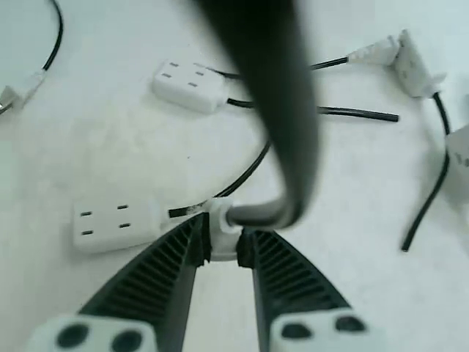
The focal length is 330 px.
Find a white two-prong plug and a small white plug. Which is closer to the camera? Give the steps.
White two-prong plug: pixel (118, 221), depth: about 20.4 cm
Small white plug: pixel (187, 84), depth: about 24.0 cm
Compare the depths: 20.4 < 24.0
Closer to the camera: white two-prong plug
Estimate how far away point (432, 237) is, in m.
0.22
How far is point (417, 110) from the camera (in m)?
0.26
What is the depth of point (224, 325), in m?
0.19
